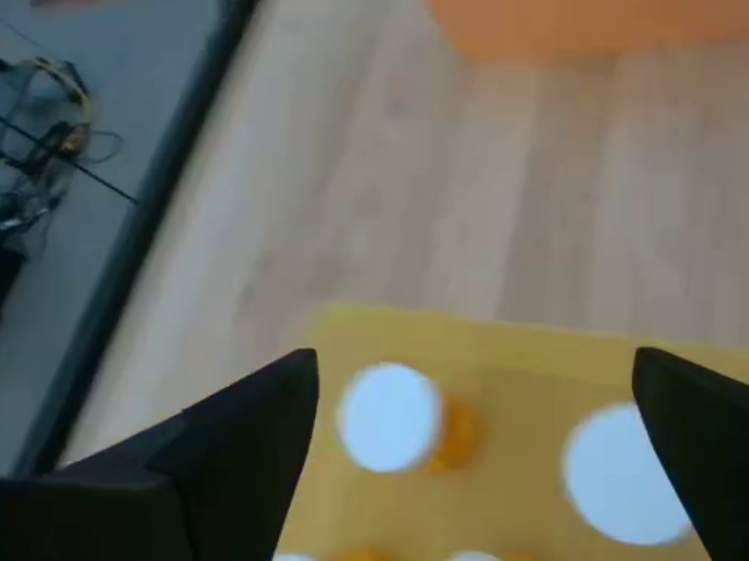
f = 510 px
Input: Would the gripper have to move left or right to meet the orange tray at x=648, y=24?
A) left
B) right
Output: B
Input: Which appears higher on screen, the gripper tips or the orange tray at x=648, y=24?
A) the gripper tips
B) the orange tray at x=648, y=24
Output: B
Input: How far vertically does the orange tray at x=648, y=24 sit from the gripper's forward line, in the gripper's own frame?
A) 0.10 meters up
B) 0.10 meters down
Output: A
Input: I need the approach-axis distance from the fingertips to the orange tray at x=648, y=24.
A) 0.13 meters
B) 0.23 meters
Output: B
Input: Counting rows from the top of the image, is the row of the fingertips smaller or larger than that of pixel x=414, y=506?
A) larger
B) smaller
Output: B
